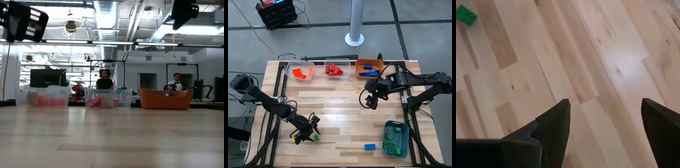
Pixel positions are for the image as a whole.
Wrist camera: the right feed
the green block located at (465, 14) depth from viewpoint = 357 mm.
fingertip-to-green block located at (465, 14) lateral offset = 287 mm left.
